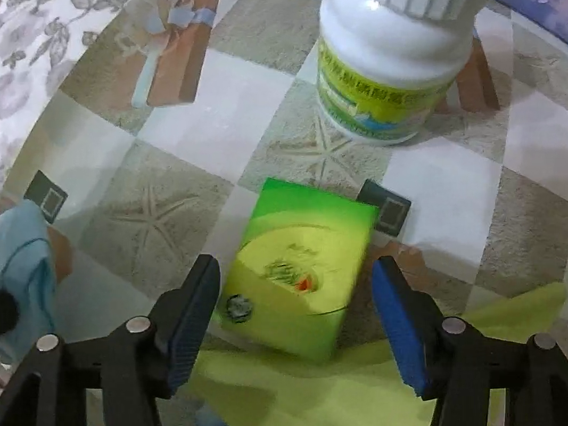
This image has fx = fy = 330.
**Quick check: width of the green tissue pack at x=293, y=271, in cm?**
4.5 centimetres

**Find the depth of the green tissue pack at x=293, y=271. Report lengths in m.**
0.117 metres

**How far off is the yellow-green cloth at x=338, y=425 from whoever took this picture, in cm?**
11.3 centimetres

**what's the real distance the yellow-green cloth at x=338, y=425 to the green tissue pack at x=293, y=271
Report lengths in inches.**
3.1 inches

